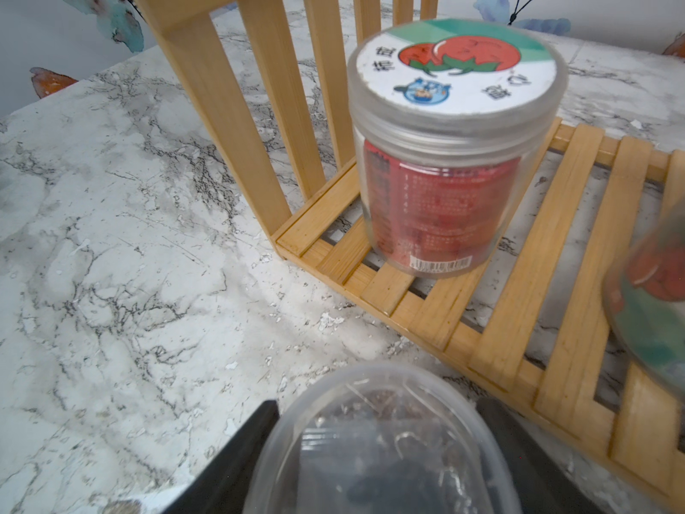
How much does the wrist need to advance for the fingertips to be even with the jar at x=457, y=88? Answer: Roughly 0.051 m
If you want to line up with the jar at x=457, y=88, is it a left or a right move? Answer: Right
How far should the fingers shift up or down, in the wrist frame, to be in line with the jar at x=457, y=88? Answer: Up: 0.092 m
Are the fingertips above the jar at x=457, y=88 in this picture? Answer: No
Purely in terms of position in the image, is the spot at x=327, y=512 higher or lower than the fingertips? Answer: Lower
